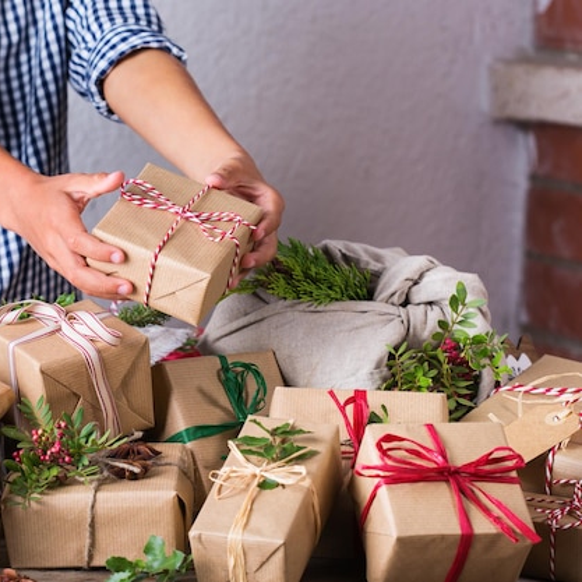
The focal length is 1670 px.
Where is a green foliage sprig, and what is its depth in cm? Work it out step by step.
Location: (450, 357)
Edge pixels: (381, 388), (493, 331)
Size in the image = √((493 - 381)² + (388 - 331)²) = 126 px
Actual size ≈ 13.4 cm
Distance from the camera = focal length · actual size / size in the image = 1670 · 13.4 / 126 = 177.6 cm
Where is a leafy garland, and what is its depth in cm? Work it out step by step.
Location: (307, 277)
Edge pixels: (243, 279), (369, 282)
Size in the image = √((369 - 243)² + (282 - 279)²) = 126 px
Actual size ≈ 14.4 cm
Distance from the camera = focal length · actual size / size in the image = 1670 · 14.4 / 126 = 190.9 cm
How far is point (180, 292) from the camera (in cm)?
169.0
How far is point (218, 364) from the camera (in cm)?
178.7
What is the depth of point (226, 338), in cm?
191.3
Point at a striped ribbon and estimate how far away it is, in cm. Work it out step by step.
Location: (187, 215)
Edge pixels: (122, 197), (240, 244)
Size in the image = √((240 - 122)² + (244 - 197)²) = 127 px
Actual size ≈ 13.2 cm
Distance from the camera = focal length · actual size / size in the image = 1670 · 13.2 / 127 = 173.6 cm
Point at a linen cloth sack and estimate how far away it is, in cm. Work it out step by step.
Location: (346, 324)
Edge pixels: (198, 346), (486, 293)
Size in the image = √((486 - 198)² + (346 - 293)²) = 293 px
Actual size ≈ 32.5 cm
Distance from the camera = focal length · actual size / size in the image = 1670 · 32.5 / 293 = 185.2 cm
